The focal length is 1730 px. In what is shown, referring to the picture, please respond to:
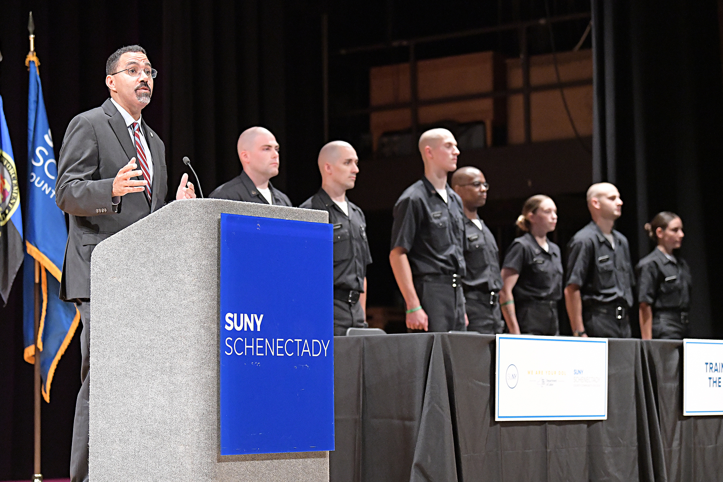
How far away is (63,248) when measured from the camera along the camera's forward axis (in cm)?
738

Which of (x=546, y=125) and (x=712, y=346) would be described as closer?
(x=712, y=346)

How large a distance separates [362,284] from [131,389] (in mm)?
4311

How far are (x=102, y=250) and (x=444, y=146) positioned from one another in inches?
172

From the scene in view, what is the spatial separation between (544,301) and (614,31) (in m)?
3.38

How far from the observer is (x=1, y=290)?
7.11m

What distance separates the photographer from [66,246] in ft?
13.7

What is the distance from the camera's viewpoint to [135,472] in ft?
9.68

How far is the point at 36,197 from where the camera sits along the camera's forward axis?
24.4ft

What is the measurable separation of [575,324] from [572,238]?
1.95ft

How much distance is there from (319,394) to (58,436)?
565 cm

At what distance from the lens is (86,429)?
377 cm

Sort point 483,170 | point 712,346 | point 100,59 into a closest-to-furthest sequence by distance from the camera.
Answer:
point 712,346 < point 100,59 < point 483,170

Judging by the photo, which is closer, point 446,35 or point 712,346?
point 712,346

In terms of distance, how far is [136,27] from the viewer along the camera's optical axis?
9.45 m

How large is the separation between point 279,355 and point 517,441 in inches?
82.4

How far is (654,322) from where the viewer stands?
9.93 meters

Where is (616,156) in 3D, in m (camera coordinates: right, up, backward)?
(1.77, 0.58, -12.02)

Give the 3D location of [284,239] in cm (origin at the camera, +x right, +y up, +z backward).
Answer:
(-13, 0, -296)

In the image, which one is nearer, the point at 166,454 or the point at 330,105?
the point at 166,454

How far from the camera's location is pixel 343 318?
701 centimetres

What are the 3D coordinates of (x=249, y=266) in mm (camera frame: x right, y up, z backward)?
(-183, -41, -2838)

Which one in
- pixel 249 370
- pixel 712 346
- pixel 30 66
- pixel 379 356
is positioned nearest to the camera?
pixel 249 370
